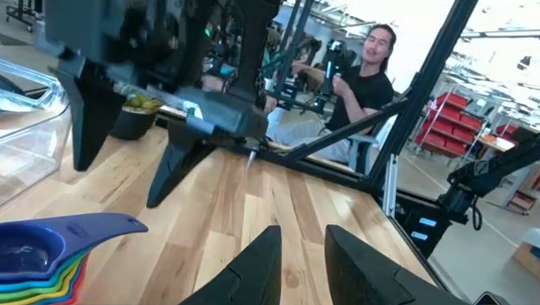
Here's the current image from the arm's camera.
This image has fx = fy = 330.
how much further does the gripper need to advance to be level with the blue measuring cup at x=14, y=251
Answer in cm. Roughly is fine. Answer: Around 9 cm to go.
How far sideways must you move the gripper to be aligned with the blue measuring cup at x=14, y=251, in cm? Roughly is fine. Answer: 19 cm left, roughly.
